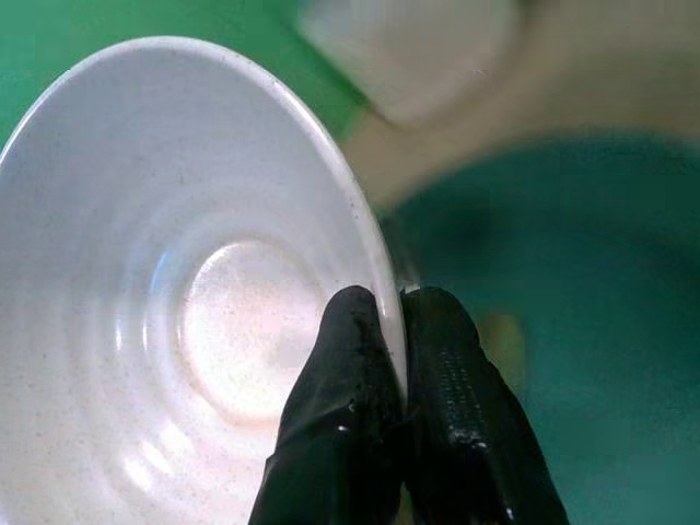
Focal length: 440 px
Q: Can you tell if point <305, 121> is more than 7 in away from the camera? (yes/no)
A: No
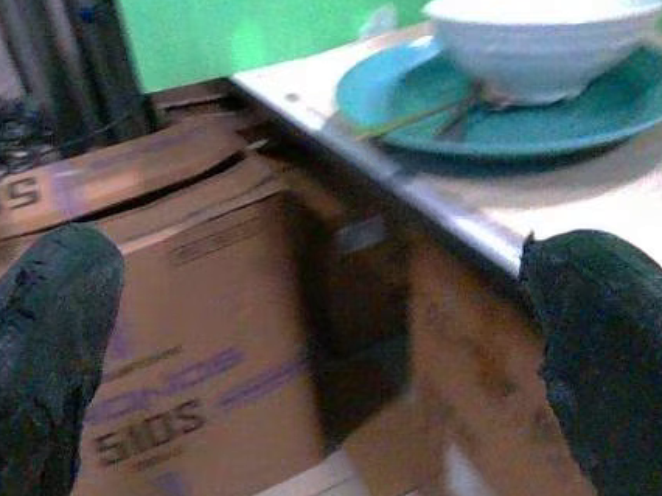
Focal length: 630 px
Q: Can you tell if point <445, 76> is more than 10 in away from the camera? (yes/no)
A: Yes
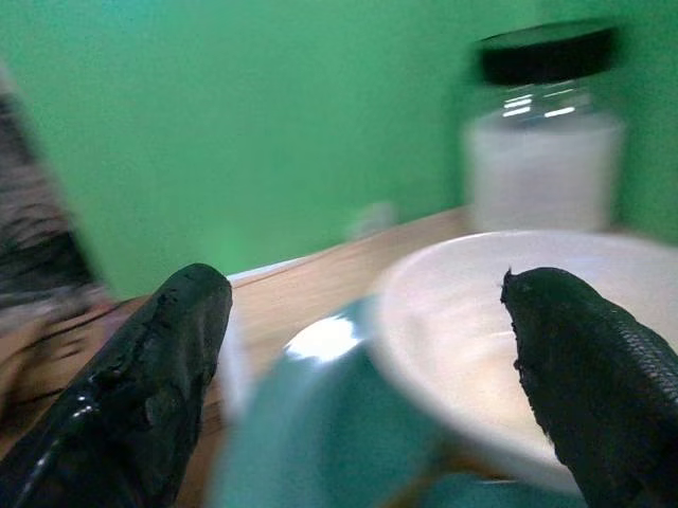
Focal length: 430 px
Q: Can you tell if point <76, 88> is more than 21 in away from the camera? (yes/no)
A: No
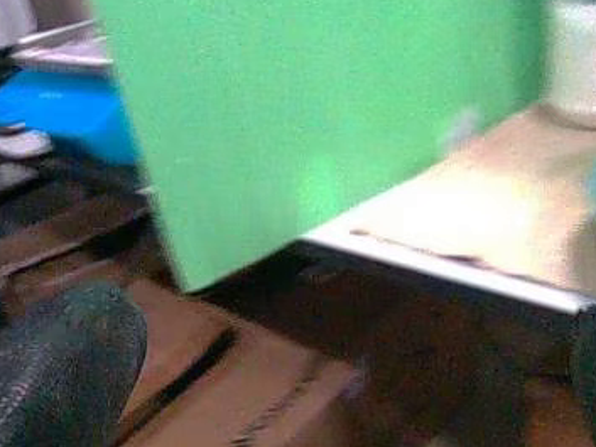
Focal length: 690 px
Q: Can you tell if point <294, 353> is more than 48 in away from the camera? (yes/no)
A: No
